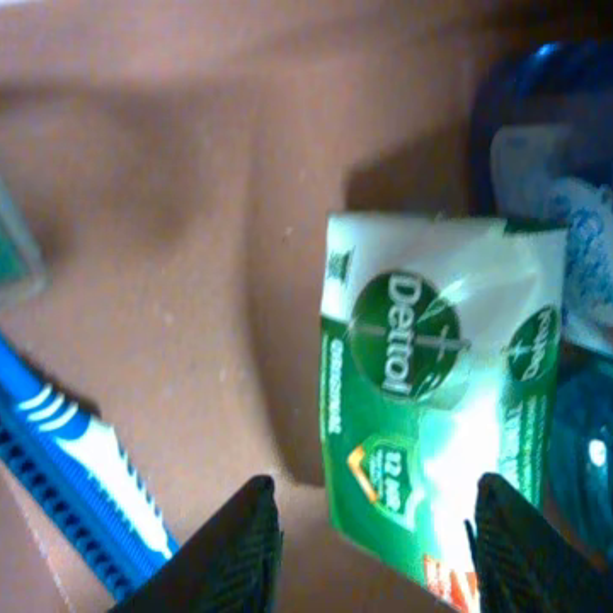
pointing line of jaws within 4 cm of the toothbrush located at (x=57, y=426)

No

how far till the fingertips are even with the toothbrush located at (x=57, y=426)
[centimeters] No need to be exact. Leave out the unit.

3

